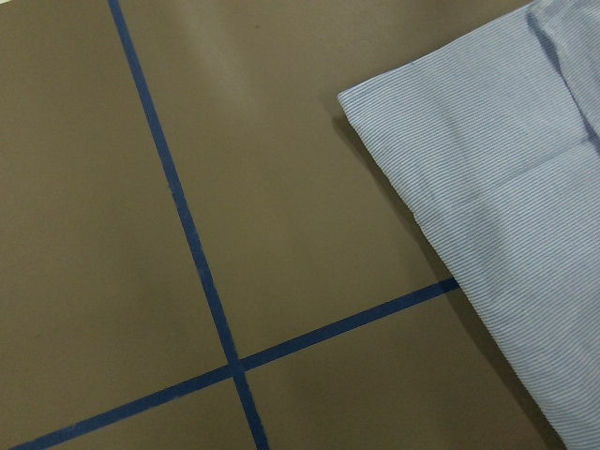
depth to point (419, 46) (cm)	40.2
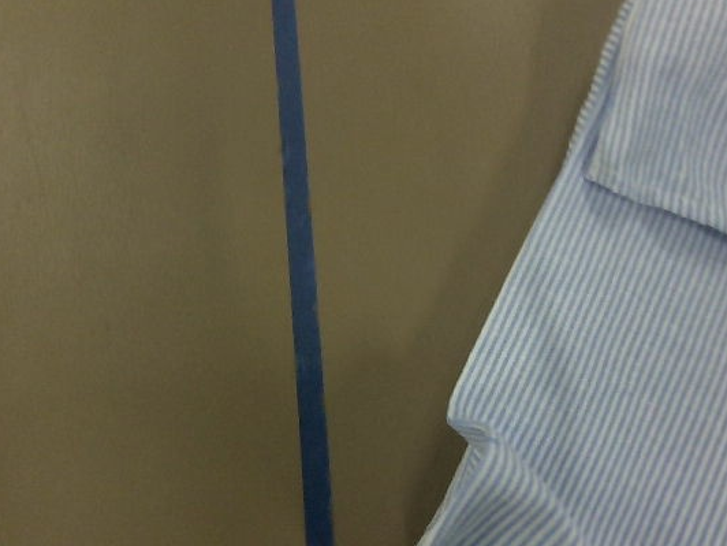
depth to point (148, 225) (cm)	24.7
